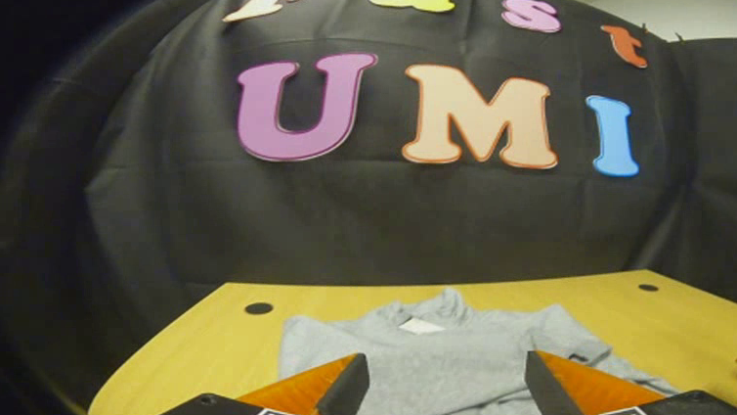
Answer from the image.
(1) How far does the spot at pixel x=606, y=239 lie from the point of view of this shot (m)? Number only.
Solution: 0.616
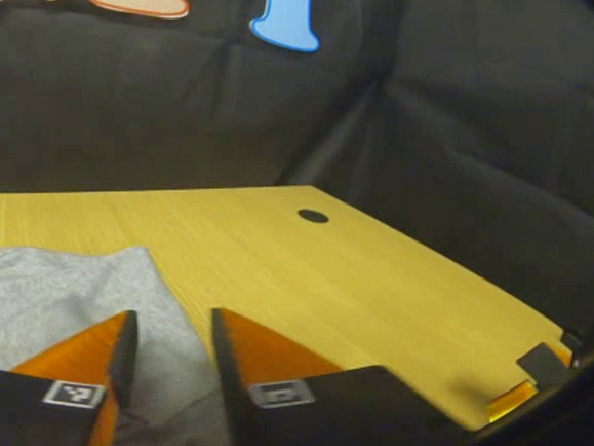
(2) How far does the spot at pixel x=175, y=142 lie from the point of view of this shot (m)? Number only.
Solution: 0.456
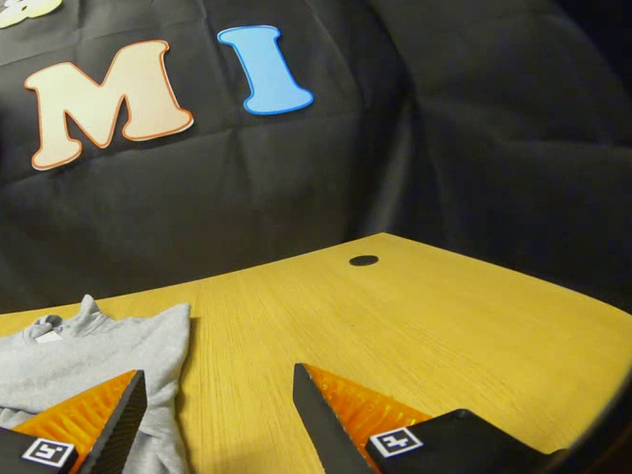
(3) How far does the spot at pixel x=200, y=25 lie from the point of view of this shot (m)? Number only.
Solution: 0.553
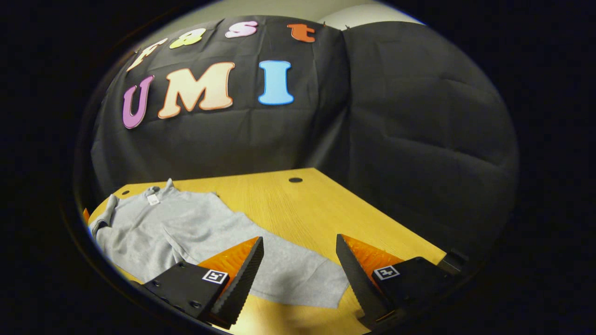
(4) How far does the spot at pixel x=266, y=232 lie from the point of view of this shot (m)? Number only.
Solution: 0.278
